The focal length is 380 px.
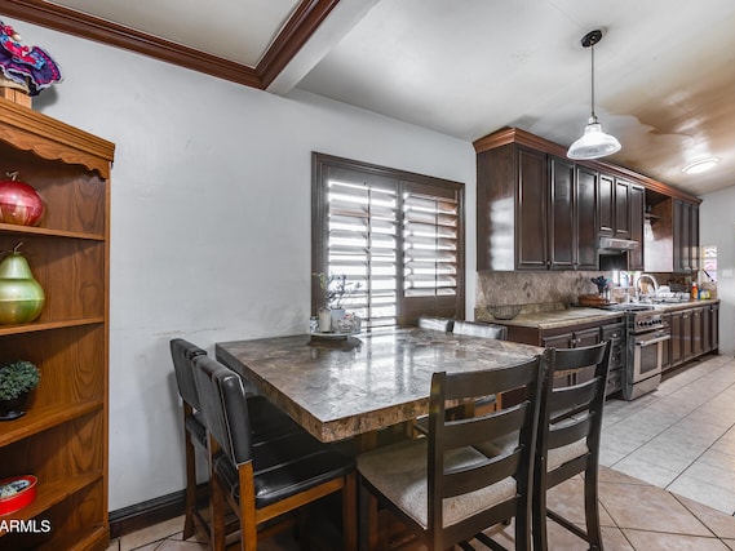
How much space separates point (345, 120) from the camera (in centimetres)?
262

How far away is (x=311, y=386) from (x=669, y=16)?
2877mm

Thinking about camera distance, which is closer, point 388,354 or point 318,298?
point 388,354

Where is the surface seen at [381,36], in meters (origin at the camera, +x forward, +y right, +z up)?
(2.06, 0.08, 1.31)

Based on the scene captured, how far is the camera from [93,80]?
1.80m

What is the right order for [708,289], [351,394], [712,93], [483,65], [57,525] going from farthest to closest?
[708,289] → [712,93] → [483,65] → [57,525] → [351,394]

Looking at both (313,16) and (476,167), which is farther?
(476,167)

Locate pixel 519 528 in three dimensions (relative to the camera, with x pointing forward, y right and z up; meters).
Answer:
(1.26, 0.52, -0.86)

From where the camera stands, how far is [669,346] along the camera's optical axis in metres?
4.36

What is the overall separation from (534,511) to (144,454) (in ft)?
6.04

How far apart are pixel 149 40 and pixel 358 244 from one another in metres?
1.60

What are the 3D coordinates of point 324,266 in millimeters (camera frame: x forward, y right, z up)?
(2502, -282, 60)

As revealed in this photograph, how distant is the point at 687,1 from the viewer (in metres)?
2.09

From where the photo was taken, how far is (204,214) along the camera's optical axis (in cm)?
209

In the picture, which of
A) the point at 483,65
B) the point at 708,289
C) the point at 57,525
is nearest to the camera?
the point at 57,525

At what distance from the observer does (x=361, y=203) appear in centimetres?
265

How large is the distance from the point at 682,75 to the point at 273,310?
343 centimetres

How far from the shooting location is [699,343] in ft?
17.0

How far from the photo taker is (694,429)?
3.04m

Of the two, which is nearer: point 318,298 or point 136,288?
point 136,288

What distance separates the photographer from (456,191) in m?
3.25

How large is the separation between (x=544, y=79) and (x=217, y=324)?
269 centimetres

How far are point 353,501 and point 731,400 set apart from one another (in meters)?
4.42
